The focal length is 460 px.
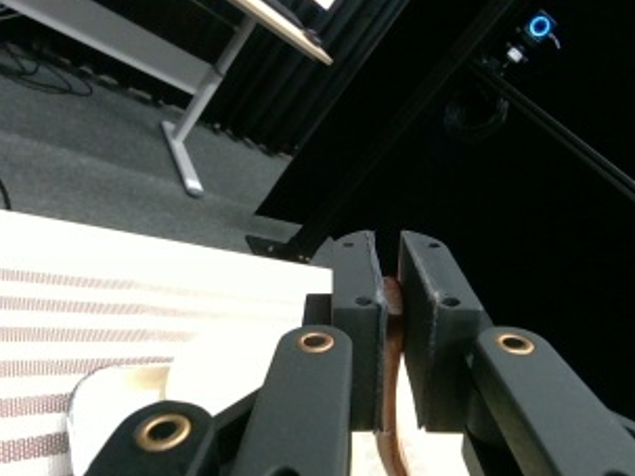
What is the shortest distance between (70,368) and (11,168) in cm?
135.6

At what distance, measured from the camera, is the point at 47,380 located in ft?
0.845

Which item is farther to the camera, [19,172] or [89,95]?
[89,95]

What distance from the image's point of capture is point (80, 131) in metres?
1.737

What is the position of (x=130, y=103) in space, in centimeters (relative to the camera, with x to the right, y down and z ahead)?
(-85.7, -62.0, 215.6)

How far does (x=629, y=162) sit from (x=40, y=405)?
4.481 ft

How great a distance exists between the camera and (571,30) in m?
1.323

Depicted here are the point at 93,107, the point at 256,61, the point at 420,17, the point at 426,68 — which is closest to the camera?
the point at 420,17

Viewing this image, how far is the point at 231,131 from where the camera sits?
101.18 inches

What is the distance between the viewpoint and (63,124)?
1.699 meters

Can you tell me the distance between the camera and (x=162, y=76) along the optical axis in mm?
1916

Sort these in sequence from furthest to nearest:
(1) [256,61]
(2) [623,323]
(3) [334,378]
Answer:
(1) [256,61] > (2) [623,323] > (3) [334,378]

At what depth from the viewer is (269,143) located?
2.714 m

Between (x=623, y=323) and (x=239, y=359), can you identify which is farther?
(x=623, y=323)

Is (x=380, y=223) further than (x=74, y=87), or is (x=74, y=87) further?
(x=74, y=87)

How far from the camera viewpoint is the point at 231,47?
190.4 cm

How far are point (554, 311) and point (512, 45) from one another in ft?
2.773

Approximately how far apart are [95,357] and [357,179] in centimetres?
144.4

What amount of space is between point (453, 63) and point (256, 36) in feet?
3.772

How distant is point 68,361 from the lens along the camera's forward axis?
0.273 metres

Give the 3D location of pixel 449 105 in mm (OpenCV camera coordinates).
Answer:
(470, -468, 1587)

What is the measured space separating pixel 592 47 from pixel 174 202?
4.877 feet

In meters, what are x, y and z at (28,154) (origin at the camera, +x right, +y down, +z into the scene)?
(-0.894, -0.260, 1.463)
